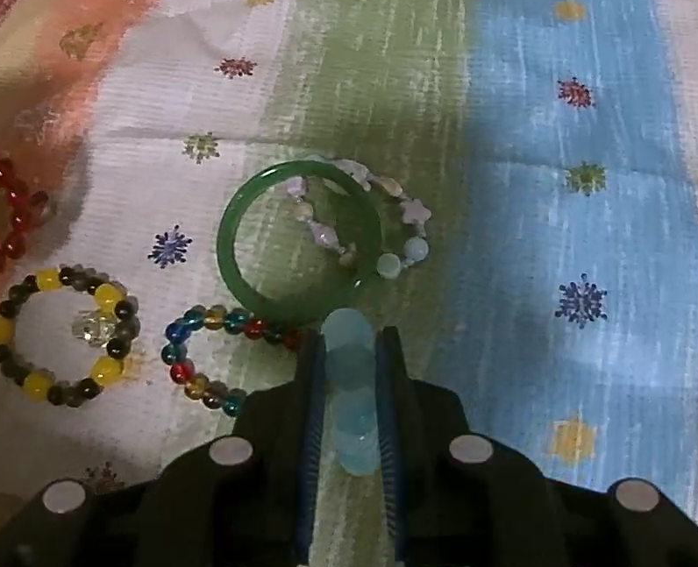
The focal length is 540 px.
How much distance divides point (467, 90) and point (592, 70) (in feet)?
0.24

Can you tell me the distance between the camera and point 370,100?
268mm

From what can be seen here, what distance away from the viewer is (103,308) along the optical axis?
0.24 m

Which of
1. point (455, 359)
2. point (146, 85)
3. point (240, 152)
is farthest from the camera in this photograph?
point (146, 85)

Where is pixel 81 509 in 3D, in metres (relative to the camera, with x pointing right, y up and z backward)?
(-0.037, -0.033, -0.064)

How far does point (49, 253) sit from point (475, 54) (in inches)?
10.13

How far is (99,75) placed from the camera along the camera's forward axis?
30.3 centimetres

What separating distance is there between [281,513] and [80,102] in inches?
12.30

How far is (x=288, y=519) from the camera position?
0.07 metres

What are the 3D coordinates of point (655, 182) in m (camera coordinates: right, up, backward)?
(0.149, 0.045, -0.227)

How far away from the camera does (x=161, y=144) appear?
27.4 centimetres

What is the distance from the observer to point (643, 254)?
0.713ft

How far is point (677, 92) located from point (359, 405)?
0.824ft

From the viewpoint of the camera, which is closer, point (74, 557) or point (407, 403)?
point (74, 557)

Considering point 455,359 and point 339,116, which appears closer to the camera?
point 455,359

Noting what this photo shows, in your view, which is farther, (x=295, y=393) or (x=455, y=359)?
(x=455, y=359)

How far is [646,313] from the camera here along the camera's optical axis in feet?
0.69

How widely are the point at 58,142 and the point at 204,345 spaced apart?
0.558ft

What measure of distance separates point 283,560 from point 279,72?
0.27m

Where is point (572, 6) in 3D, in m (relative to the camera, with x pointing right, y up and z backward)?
(0.136, 0.164, -0.274)

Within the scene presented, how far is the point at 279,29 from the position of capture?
0.970ft

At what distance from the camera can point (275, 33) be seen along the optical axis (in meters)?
0.29

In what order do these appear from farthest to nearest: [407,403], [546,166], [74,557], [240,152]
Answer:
1. [240,152]
2. [546,166]
3. [407,403]
4. [74,557]
